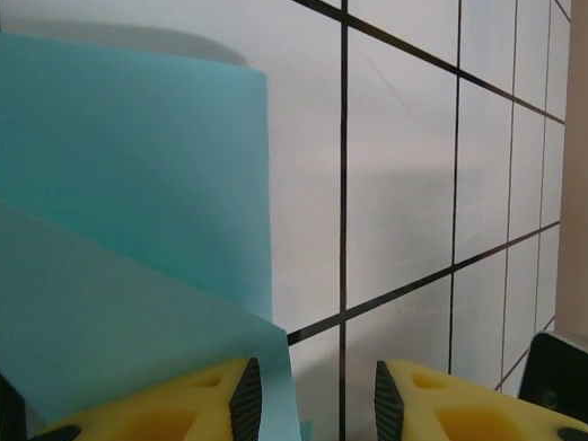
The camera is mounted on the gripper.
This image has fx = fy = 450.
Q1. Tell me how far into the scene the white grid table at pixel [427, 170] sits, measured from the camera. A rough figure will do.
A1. roughly 20 cm

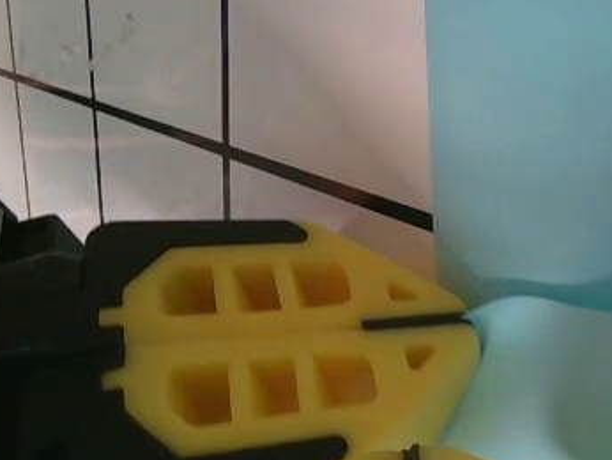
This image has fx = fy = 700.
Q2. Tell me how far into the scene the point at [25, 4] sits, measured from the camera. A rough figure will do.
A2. roughly 33 cm

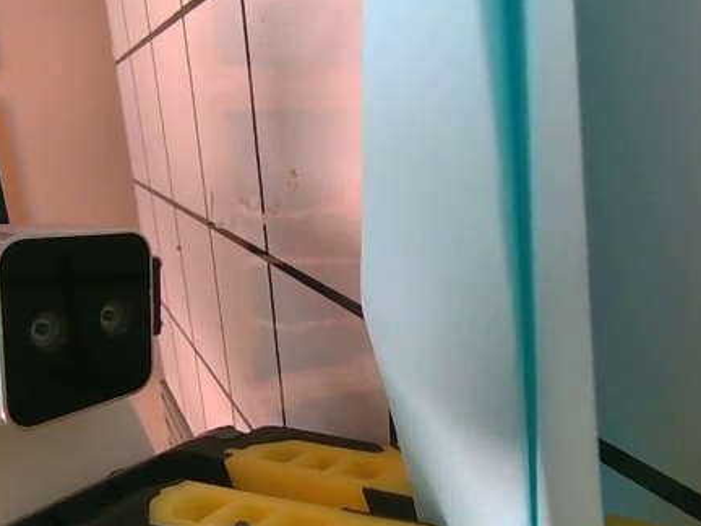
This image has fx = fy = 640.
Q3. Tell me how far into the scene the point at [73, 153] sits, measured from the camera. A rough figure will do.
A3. roughly 62 cm

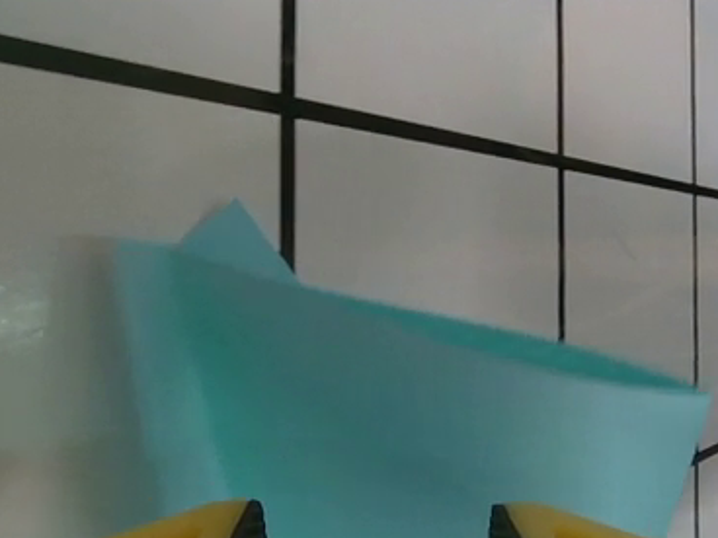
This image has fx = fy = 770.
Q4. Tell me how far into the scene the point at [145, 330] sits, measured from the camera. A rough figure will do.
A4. roughly 12 cm

